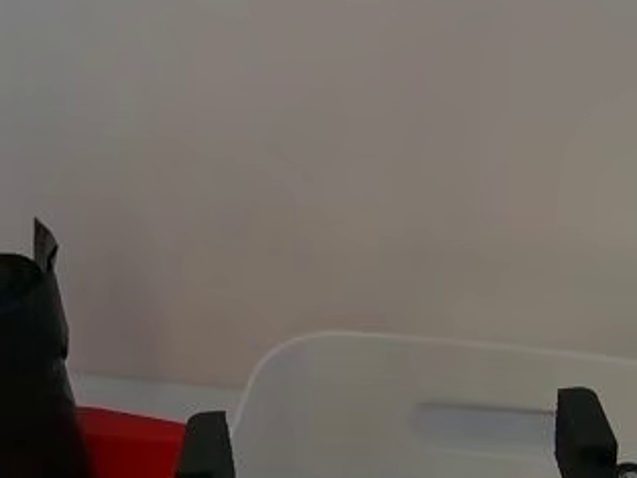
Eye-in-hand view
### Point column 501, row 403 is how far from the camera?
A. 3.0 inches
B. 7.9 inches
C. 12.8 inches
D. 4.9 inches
C

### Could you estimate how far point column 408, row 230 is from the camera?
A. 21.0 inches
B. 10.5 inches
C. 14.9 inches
C

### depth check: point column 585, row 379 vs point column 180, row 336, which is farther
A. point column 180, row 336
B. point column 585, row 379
A

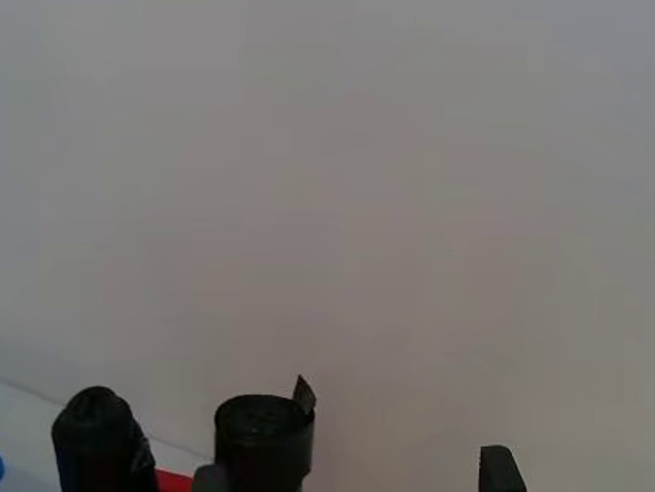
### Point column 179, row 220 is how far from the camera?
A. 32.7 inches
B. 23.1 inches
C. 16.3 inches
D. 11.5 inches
C

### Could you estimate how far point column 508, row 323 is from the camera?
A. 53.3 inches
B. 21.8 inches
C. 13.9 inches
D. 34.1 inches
C

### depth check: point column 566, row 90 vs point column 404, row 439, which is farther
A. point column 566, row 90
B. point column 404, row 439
B

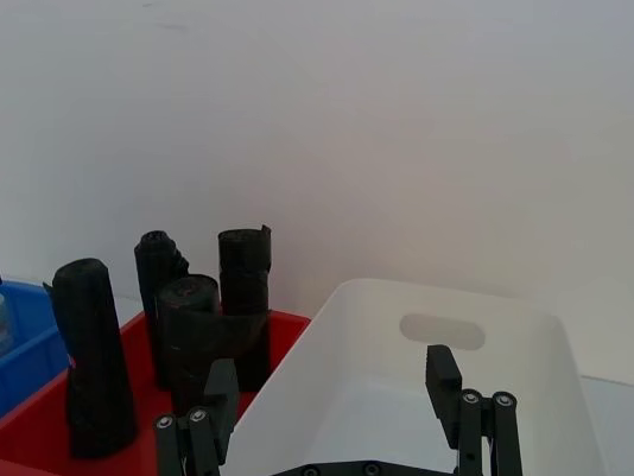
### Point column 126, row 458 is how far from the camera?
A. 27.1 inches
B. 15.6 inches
B

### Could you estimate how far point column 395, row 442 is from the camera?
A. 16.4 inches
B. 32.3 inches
A

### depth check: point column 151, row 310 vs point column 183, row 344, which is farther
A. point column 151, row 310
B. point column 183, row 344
A

